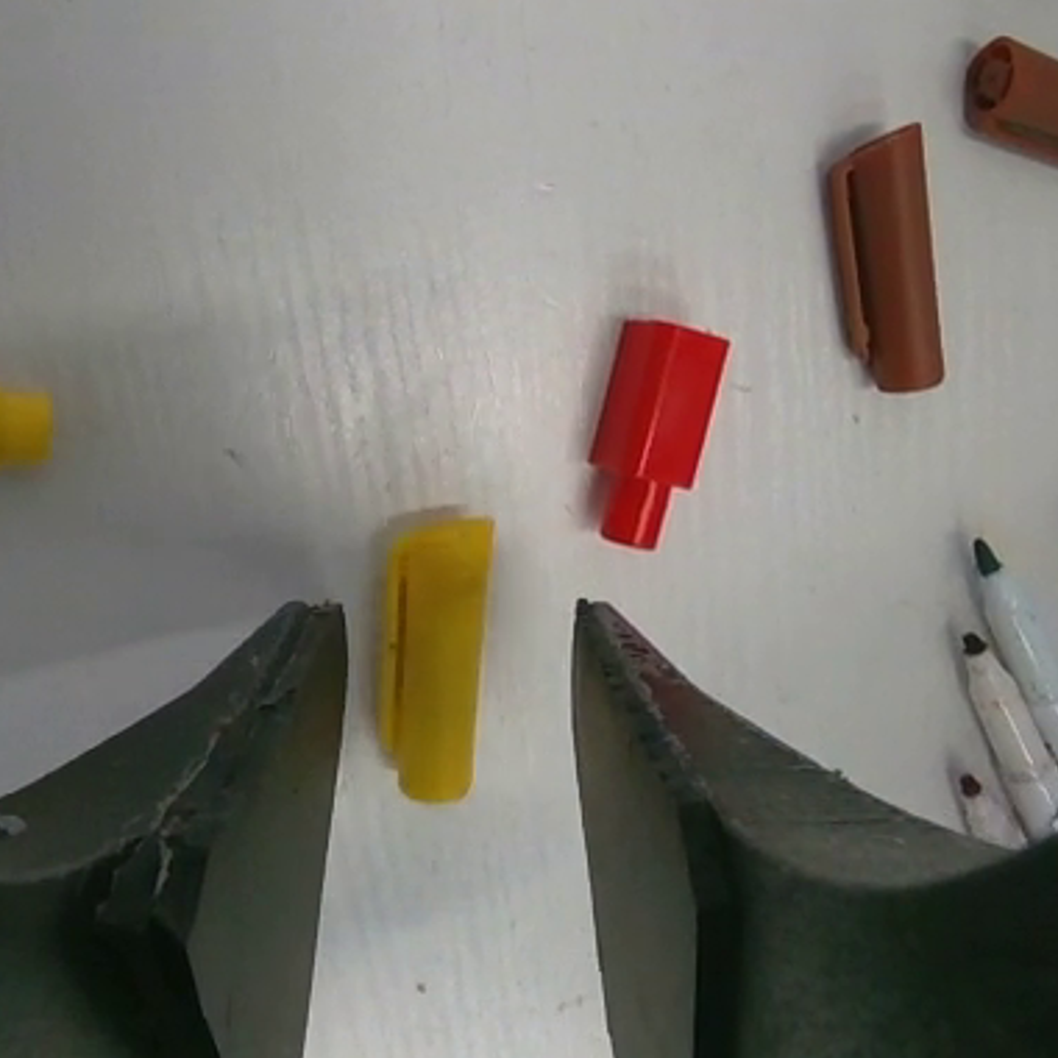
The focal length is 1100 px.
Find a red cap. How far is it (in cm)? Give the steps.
Location: (666, 363)
Opposite edges: (623, 544), (679, 326)
Apparent span = sqrt((679 - 623)^2 + (544 - 326)^2) = 225 px
Physical span ≈ 3.4 cm
Depth = focal length * physical span / apparent span = 1100 * 3.4 / 225 = 16.6 cm
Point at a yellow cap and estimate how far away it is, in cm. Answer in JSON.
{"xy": [18, 413], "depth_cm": 13.3}
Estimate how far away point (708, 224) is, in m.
0.170
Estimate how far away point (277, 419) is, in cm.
15.2
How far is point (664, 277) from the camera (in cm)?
16.9
